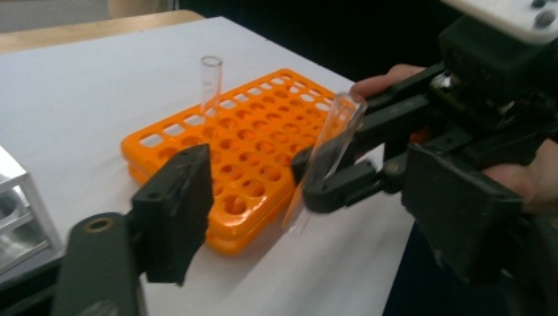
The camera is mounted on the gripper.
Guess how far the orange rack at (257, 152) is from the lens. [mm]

approximately 248 mm

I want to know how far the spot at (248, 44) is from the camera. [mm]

approximately 533 mm

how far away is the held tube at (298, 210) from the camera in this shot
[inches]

approximately 6.3 in

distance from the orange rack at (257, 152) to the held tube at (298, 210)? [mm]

approximately 98 mm

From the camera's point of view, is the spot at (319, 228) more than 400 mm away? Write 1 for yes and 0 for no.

0

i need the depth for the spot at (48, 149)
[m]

approximately 0.258 m

